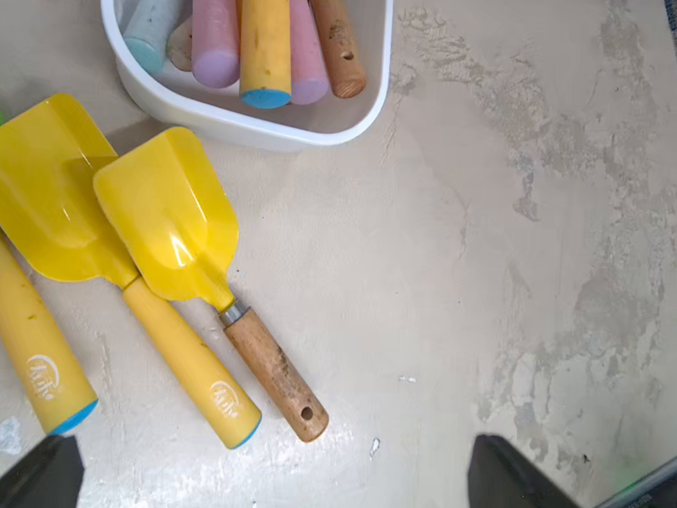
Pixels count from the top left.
L/R of the storage box seen at (254,131) w.r.t. gripper	left
approach-axis distance from the fingertips to the storage box seen at (254,131)	0.164 m
the storage box seen at (254,131) offset above or below gripper aim (wrist camera)	up: 0.019 m
